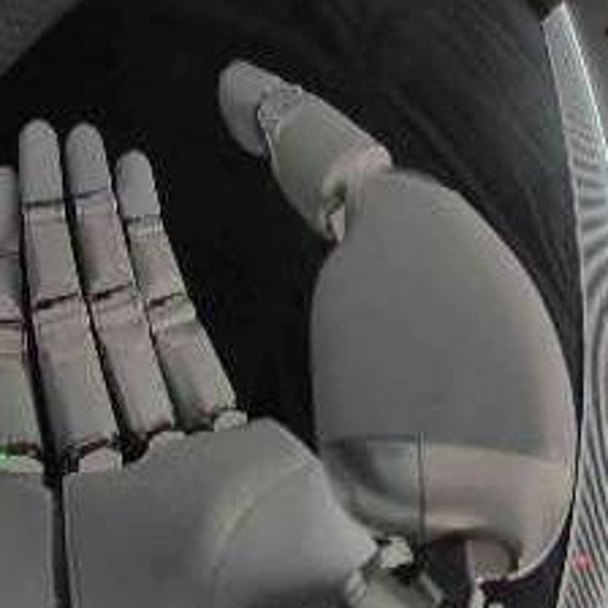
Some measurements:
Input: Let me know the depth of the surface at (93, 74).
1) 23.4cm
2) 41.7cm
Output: 1
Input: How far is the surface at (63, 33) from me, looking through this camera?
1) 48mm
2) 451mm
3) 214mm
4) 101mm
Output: 3
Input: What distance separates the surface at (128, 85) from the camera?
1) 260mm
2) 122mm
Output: 1
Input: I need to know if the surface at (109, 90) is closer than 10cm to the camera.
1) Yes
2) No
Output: 2
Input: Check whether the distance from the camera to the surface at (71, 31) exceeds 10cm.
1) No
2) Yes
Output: 2
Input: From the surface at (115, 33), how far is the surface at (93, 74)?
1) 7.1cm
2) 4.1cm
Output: 2
